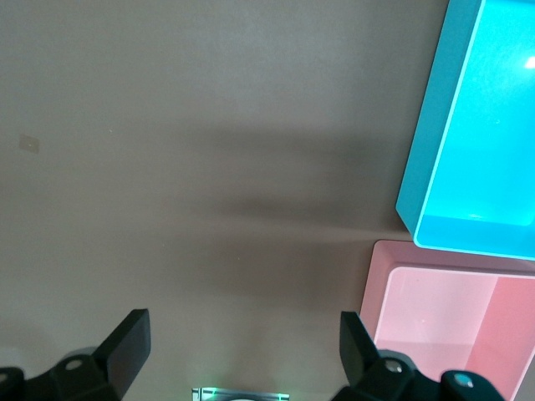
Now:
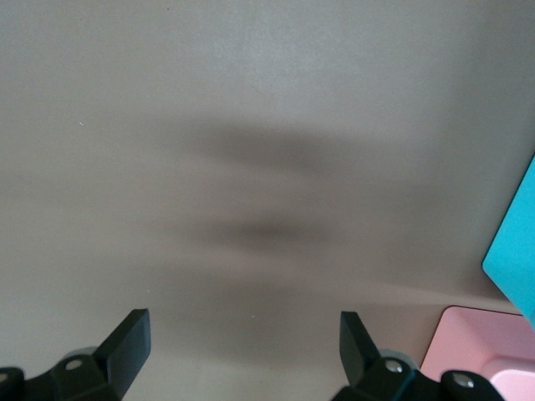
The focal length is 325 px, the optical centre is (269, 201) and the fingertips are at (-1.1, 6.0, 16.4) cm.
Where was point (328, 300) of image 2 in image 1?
[293, 243]
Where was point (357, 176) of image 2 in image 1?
[300, 154]
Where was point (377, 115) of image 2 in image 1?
[307, 110]
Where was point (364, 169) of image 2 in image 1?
[304, 149]
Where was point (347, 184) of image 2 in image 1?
[294, 160]
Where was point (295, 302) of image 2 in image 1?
[270, 246]
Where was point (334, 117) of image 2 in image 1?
[278, 113]
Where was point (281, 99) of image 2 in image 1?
[241, 104]
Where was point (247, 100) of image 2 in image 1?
[219, 106]
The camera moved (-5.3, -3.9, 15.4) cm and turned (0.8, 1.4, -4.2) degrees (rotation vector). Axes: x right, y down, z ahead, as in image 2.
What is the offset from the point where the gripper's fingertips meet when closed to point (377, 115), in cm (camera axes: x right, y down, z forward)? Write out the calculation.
Same point in image 1: (307, 110)
Lens distortion: small
With the camera's turn undone = (307, 110) rotated by (-0.8, -1.4, 4.2) degrees = (305, 118)
Parallax in x = 305 - 377 = -72 px
Pixels from centre = 305 - 269 = 36 px
Depth = (focal length * move right - pixels from centre * move ahead) / parallax = (325 * (-5.3) - 36 * 15.4) / (-72) = (-1722.5 - 554.4) / (-72) = -2276.9 / (-72) = 31.6 cm
Right of the camera = (x - centre x) * depth / focal length = (377 - 269) * 31.6 / 325 = 10.5 cm
Down from the camera = (y - centre y) * depth / focal length = (115 - 201) * 31.6 / 325 = -8.4 cm
From the fingertips = (right, down, depth) - fingertips = (10.5, -8.4, 31.6) - (-1.1, 6.0, 16.4) = (11.6, -14.4, 15.2) cm
Between the fingers? no
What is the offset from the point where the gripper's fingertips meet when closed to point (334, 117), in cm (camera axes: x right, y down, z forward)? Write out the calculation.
Same point in image 1: (278, 113)
Lens distortion: small
With the camera's turn undone = (278, 113) rotated by (-0.8, -1.4, 4.2) degrees = (276, 119)
Parallax in x = 276 - 334 = -58 px
Pixels from centre = 276 - 269 = 7 px
Depth = (focal length * move right - pixels from centre * move ahead) / parallax = (325 * (-5.3) - 7 * 15.4) / (-58) = (-1722.5 - 107.8) / (-58) = -1830.3 / (-58) = 31.6 cm
Right of the camera ≈ 6.4 cm
Down from the camera ≈ -8.3 cm
From the fingertips = (right, down, depth) - fingertips = (6.4, -8.3, 31.6) - (-1.1, 6.0, 16.4) = (7.5, -14.3, 15.2) cm
Between the fingers? no
